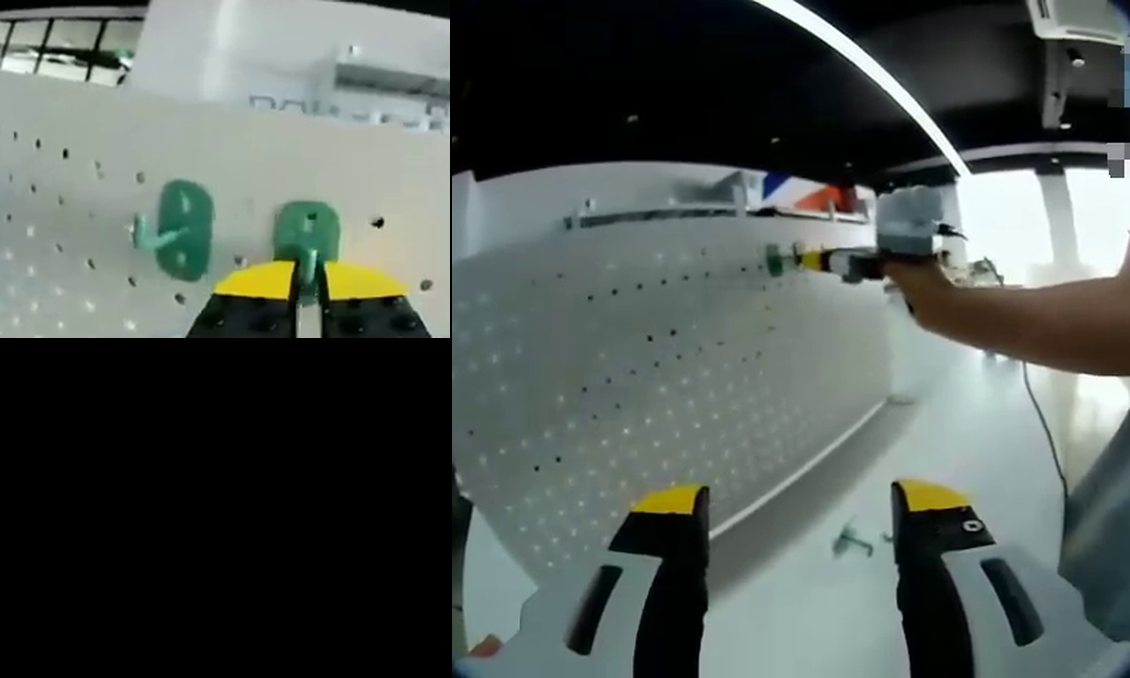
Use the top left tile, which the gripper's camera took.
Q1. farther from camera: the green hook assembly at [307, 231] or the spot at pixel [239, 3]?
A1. the spot at pixel [239, 3]

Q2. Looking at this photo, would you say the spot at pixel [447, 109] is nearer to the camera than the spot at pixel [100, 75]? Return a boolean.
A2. true

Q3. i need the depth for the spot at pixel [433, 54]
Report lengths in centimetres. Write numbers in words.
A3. two hundred seventeen centimetres

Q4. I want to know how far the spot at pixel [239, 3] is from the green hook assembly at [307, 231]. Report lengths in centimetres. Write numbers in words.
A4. two hundred ninety-one centimetres

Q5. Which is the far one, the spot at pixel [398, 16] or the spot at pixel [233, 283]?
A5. the spot at pixel [398, 16]

